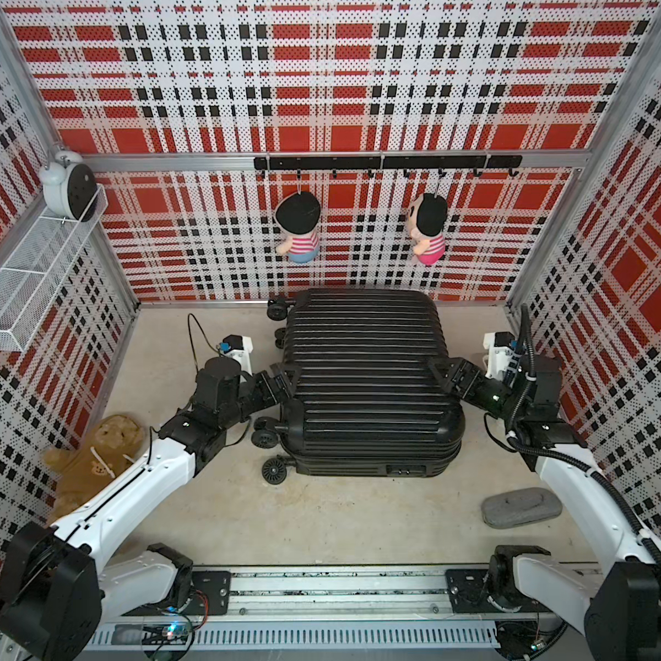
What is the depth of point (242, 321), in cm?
121.4
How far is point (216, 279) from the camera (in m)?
1.238
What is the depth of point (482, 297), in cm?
127.2
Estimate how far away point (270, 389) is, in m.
0.704
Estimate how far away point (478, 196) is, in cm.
101.4
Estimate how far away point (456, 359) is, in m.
0.731
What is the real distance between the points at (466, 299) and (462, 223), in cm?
27.8
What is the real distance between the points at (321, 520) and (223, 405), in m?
0.382
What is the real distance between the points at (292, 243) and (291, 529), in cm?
64.9
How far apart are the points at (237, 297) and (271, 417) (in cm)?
60.4
